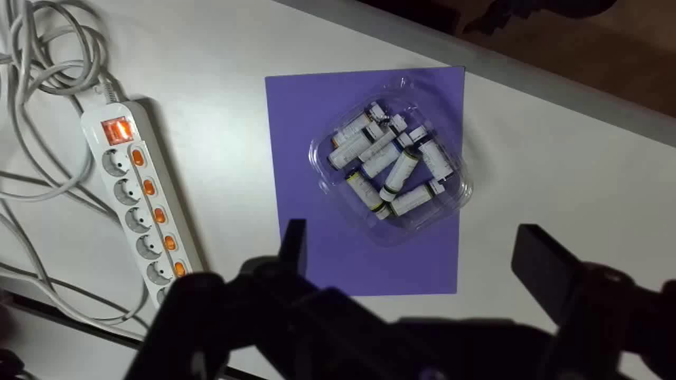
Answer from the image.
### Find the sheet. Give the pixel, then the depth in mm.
(406,269), 576 mm

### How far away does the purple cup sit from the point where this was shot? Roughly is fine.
Not visible.

